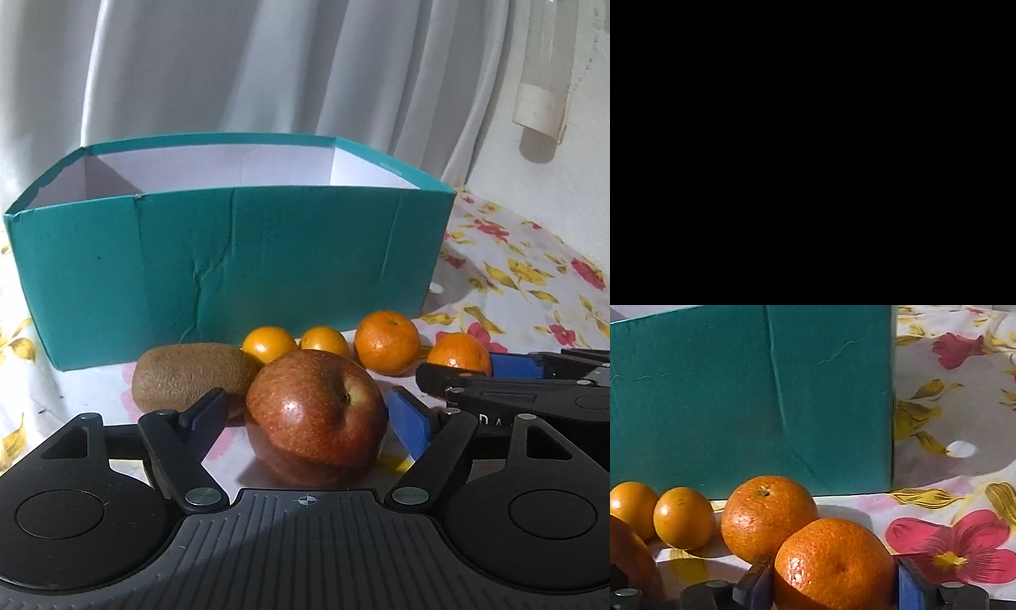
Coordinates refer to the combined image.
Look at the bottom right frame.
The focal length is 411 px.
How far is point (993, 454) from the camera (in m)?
0.244
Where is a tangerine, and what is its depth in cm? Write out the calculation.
Position in the image: (833, 576)
Opposite edges: (774, 572), (894, 584)
Apparent span = √((894 - 774)² + (584 - 572)²) = 121 px
Real span ≈ 3.9 cm
Depth = focal length × real span / apparent span = 411 × 3.9 / 121 = 13.2 cm
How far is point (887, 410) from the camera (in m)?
0.196
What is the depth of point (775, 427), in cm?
19.9
